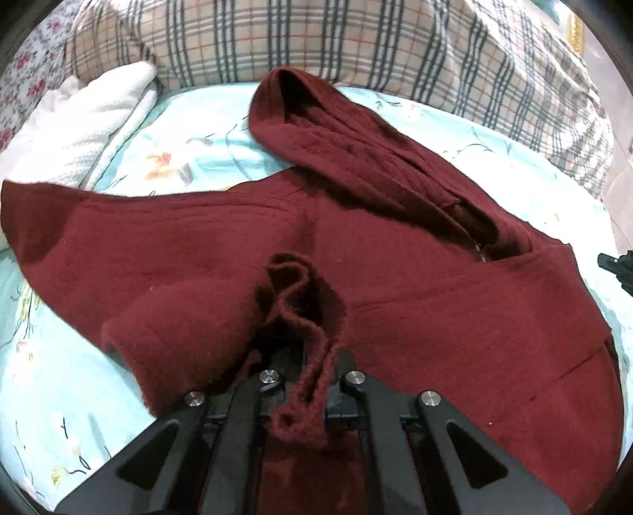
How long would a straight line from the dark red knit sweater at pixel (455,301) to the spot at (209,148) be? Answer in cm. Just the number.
26.8

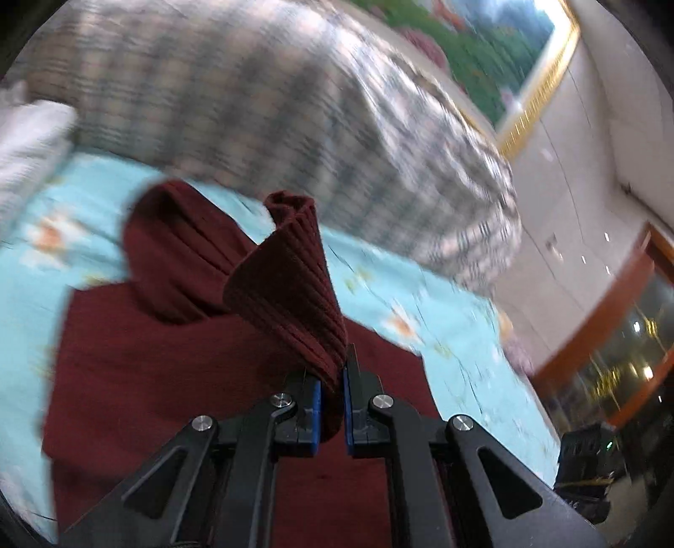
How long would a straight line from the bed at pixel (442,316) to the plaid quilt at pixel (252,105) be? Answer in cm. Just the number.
56.6

